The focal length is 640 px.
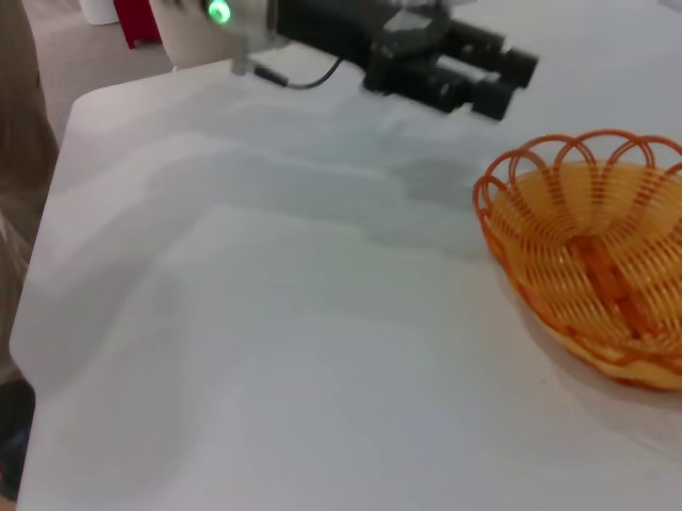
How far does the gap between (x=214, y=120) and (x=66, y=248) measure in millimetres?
188

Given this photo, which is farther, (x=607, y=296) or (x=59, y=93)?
(x=59, y=93)

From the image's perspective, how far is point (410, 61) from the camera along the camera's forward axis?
0.34 meters

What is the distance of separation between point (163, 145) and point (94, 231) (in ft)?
0.40

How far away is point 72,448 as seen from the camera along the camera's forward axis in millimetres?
302

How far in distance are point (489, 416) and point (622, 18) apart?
481mm

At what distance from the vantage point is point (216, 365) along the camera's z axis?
32.9cm

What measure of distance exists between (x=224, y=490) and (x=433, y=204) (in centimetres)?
22.1

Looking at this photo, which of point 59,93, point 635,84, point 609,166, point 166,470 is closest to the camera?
point 166,470

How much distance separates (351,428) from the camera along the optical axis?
28.6 cm

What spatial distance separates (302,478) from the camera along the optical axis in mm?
270

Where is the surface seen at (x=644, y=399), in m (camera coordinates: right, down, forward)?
(0.125, 0.060, 0.275)

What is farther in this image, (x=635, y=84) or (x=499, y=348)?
(x=635, y=84)

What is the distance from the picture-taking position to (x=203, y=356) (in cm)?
33.7

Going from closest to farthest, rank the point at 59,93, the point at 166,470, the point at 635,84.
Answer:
the point at 166,470, the point at 635,84, the point at 59,93

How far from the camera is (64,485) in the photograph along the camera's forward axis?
286mm

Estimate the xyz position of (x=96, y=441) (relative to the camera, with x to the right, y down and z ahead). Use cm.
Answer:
(-11.7, 8.6, 30.3)

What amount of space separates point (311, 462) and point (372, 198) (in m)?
0.20

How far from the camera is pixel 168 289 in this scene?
38.6 cm

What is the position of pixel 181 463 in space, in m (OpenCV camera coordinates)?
(-0.073, 0.091, 0.285)

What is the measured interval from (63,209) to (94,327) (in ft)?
0.50

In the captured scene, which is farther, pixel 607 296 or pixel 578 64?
pixel 578 64

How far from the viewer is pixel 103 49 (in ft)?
7.85
